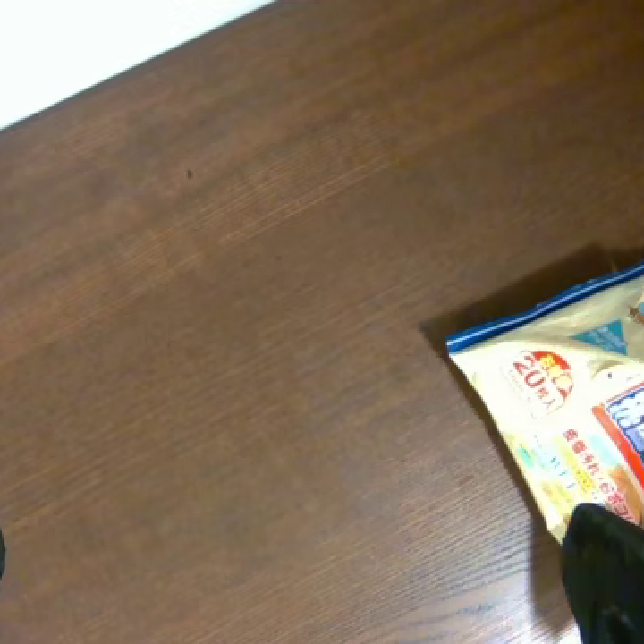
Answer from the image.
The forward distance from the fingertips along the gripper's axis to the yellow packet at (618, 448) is 7.8 inches.
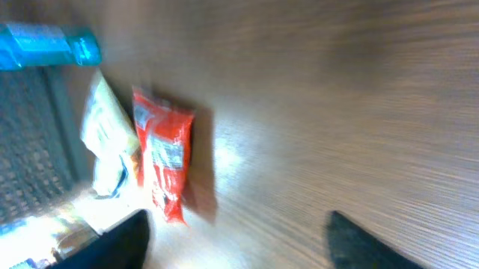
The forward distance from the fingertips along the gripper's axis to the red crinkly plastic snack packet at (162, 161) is 6.0 inches.
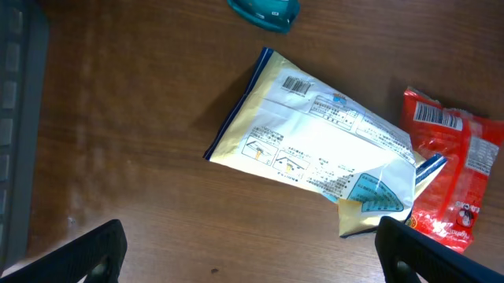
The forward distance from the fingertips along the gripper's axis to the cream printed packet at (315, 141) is 5.7 inches.
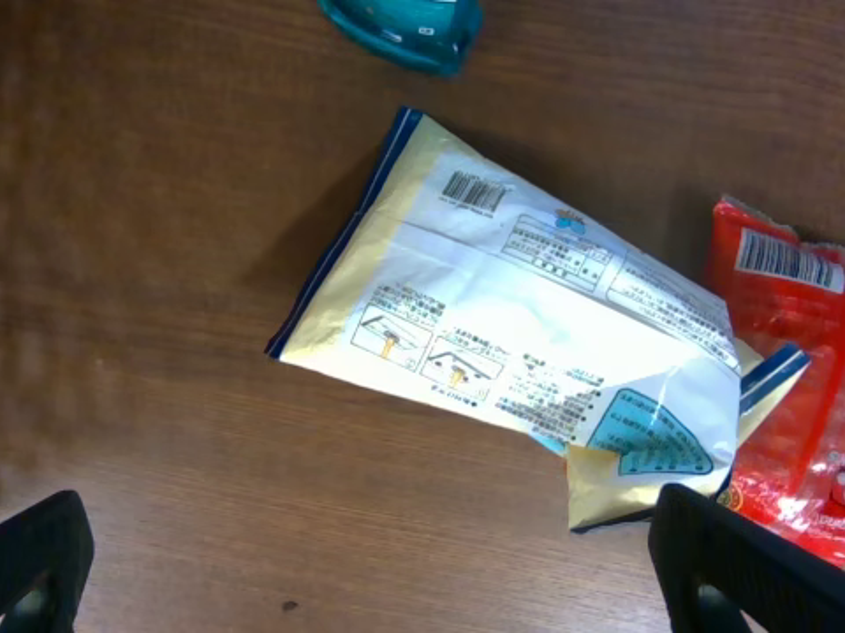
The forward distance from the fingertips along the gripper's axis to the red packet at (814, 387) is 5.4 inches.
